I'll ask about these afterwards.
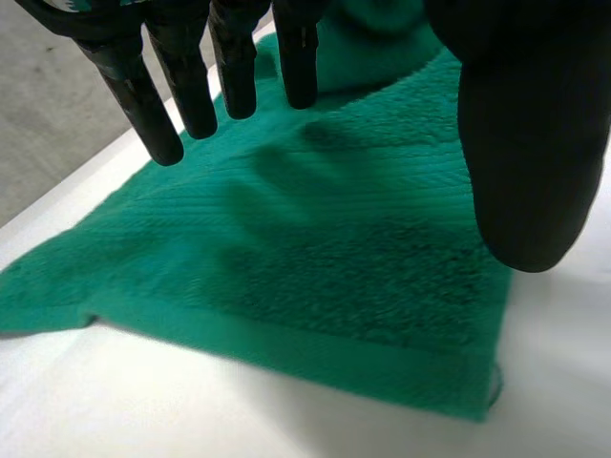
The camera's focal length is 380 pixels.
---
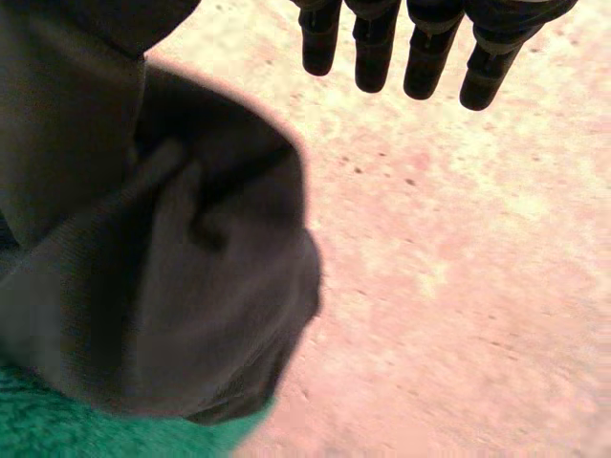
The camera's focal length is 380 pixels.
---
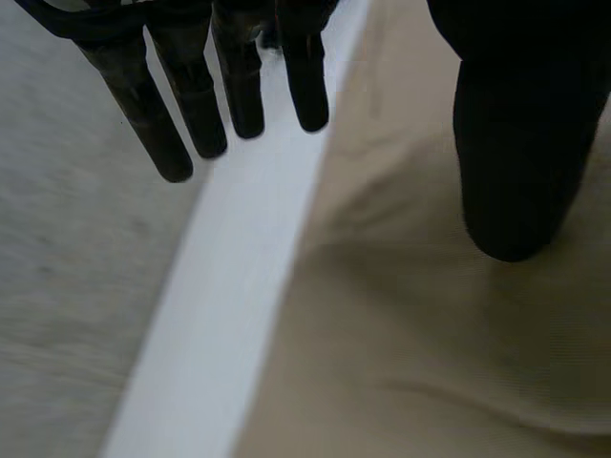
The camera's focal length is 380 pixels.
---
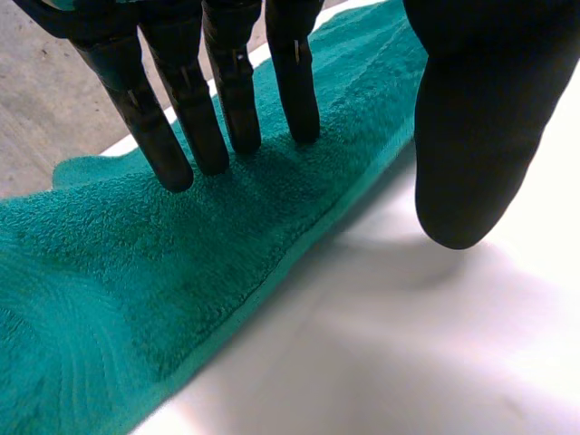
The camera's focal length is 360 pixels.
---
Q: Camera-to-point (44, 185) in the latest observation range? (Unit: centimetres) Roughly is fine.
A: Approximately 52 centimetres.
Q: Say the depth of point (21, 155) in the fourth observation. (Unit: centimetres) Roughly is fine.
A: Point (21, 155) in the fourth observation sits about 49 centimetres away.
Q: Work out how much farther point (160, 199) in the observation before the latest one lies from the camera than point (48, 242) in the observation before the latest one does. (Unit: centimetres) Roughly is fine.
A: Roughly 12 centimetres farther from the camera.
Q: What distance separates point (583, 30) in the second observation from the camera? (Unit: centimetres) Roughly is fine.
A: Approximately 50 centimetres.
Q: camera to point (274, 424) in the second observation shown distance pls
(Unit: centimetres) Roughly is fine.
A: Its depth is about 56 centimetres.
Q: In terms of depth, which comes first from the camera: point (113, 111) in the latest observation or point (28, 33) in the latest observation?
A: Point (28, 33) in the latest observation, by the look of it.
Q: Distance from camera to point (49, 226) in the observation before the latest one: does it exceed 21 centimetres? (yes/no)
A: yes
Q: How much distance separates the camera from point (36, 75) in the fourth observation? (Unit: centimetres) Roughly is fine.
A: 50 centimetres.
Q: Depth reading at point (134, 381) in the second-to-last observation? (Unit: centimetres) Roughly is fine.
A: About 47 centimetres.
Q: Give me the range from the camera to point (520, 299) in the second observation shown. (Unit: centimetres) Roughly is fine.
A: That's 54 centimetres.
